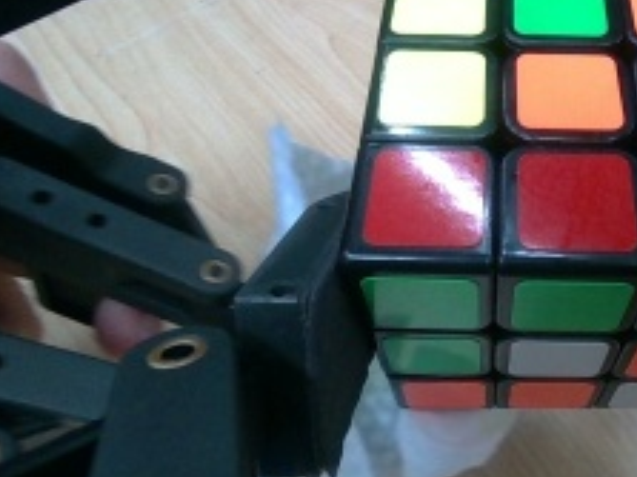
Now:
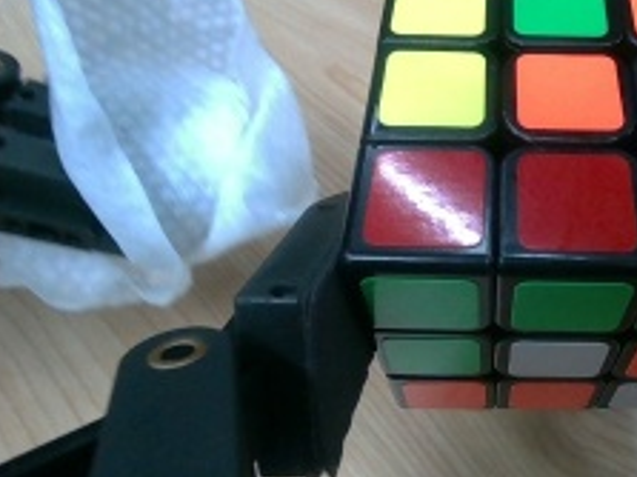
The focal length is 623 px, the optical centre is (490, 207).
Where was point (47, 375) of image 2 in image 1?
hidden
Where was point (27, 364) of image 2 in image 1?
hidden
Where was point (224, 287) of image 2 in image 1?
hidden
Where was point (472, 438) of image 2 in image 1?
out of view
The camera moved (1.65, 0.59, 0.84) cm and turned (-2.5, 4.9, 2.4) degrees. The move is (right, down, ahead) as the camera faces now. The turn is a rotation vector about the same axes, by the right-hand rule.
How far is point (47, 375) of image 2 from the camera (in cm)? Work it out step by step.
In image 1: hidden, so can't triangulate
Estimated depth ~ 17.7 cm
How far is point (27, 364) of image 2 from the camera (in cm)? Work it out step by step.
In image 1: hidden, so can't triangulate
Estimated depth ~ 18.0 cm
